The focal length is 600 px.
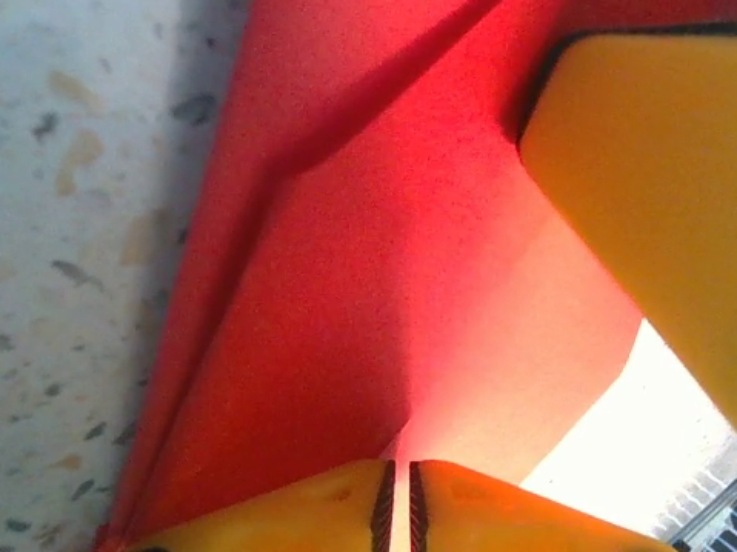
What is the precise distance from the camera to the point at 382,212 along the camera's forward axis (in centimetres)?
6.4

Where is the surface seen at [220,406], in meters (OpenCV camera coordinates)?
(-0.015, 0.014, 0.064)

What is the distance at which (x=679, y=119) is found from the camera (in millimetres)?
50

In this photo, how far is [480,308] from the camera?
86 millimetres

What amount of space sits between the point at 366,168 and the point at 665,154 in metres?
0.027

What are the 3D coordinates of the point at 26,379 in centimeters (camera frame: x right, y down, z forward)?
(-2.8, 0.8, 4.9)

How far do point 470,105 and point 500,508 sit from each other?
0.155 feet

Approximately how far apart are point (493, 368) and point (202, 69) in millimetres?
70

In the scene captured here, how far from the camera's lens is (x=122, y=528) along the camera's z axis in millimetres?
64

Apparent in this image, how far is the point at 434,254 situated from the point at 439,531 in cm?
3.2

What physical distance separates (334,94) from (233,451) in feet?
0.135

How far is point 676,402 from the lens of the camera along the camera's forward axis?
200 millimetres

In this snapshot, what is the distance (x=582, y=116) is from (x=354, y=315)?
3.3 cm

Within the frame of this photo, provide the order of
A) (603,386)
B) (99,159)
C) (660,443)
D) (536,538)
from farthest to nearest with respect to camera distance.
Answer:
(660,443) → (603,386) → (536,538) → (99,159)

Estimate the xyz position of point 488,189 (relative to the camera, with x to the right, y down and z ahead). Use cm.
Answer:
(1.5, -1.1, 7.2)

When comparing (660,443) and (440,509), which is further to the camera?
(660,443)

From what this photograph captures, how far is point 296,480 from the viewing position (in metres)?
0.079

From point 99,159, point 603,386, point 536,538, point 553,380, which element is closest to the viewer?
point 99,159

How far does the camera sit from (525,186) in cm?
7.7

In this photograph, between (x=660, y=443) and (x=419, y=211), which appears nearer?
(x=419, y=211)

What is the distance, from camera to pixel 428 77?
5.8 cm

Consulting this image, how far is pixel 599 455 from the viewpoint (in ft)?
0.569

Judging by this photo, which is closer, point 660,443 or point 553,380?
point 553,380
